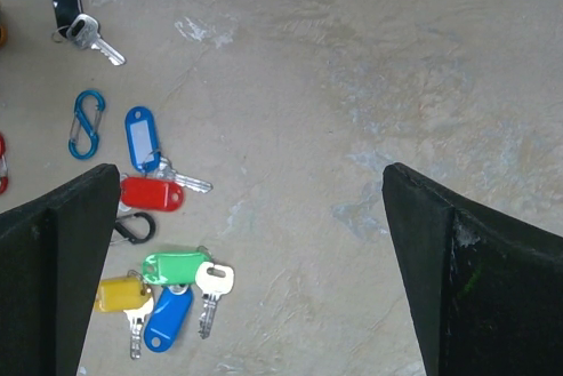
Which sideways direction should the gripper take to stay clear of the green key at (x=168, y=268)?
Right
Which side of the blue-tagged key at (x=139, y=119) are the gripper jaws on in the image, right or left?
Right
